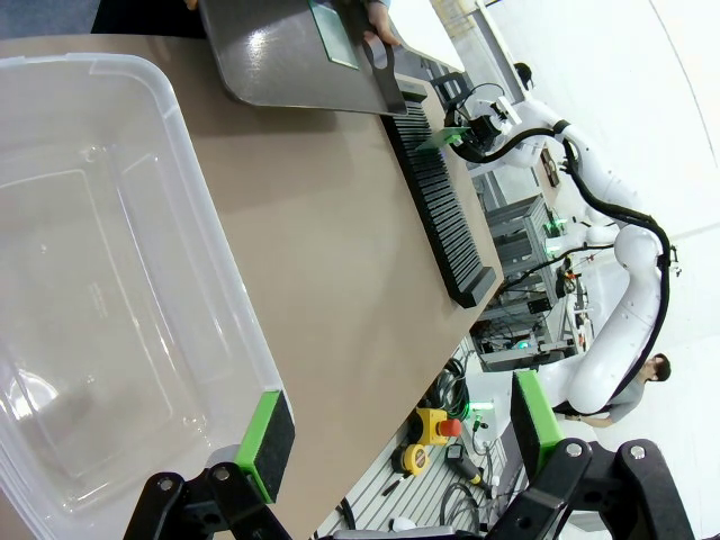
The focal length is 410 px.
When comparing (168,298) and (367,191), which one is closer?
(168,298)

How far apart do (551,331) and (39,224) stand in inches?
113.44

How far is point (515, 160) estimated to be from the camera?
0.922 meters

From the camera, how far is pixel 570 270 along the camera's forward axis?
97.30 inches

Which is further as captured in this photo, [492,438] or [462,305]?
[492,438]

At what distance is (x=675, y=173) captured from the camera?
2792mm

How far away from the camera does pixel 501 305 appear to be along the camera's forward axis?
260.2 cm

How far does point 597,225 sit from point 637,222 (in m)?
1.967

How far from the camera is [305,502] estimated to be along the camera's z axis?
1.312 feet

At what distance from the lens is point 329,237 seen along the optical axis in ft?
1.808

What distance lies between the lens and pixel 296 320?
46.5cm

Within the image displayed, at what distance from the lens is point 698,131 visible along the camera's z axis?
2527 mm

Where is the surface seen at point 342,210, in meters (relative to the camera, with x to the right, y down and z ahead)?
(-0.025, -0.095, 0.587)

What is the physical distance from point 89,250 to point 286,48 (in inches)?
13.91

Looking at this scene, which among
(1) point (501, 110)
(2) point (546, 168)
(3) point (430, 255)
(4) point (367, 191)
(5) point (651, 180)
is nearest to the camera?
(4) point (367, 191)

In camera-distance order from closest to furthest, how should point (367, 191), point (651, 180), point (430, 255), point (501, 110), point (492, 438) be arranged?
1. point (367, 191)
2. point (430, 255)
3. point (501, 110)
4. point (492, 438)
5. point (651, 180)

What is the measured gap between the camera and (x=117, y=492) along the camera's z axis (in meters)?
0.254

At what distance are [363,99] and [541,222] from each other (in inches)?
86.37

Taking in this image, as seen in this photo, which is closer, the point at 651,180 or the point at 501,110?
the point at 501,110

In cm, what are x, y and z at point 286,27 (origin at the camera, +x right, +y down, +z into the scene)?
(-9.9, -33.4, 47.3)

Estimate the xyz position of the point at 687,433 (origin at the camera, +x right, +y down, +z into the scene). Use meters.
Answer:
(2.964, 1.425, 2.623)

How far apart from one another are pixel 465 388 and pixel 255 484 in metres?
0.954

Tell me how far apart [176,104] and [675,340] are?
184.07 inches
